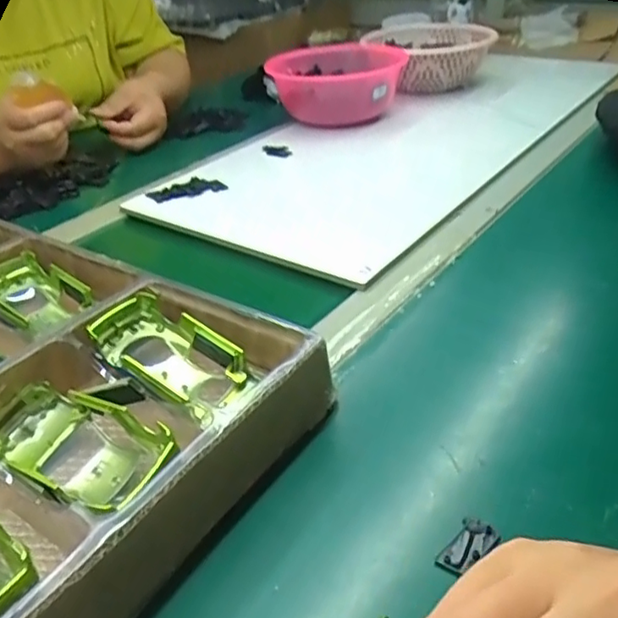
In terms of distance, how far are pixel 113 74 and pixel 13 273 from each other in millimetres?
534

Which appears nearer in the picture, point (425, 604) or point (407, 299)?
point (425, 604)

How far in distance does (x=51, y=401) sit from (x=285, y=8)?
1.306 m

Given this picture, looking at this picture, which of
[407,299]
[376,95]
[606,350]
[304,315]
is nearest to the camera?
[407,299]

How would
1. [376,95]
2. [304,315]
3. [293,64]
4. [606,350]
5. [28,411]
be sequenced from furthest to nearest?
[293,64] → [376,95] → [606,350] → [304,315] → [28,411]

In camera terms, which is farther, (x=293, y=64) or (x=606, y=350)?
(x=293, y=64)

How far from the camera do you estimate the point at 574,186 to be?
605 millimetres

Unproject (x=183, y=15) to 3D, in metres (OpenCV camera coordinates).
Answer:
(-0.276, -0.643, 1.330)

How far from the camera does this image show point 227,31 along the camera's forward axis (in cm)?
135.1

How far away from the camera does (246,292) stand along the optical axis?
1.842 ft

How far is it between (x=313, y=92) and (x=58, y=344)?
499 mm

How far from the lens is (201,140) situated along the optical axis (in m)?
0.855

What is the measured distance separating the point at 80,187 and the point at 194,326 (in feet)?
1.359

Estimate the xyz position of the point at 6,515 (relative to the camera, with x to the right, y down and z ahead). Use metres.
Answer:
(-0.163, 0.111, 0.328)

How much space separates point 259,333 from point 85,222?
36.0 cm

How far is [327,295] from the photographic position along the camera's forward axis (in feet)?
1.729

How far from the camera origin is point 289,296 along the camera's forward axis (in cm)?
54.6

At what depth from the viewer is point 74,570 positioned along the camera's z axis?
0.817 ft

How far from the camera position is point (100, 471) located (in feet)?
1.126

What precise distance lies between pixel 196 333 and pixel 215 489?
0.121m

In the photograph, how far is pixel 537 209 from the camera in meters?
0.602

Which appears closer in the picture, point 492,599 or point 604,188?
point 492,599

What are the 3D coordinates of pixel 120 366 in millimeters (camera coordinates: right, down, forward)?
(-120, 36, 385)
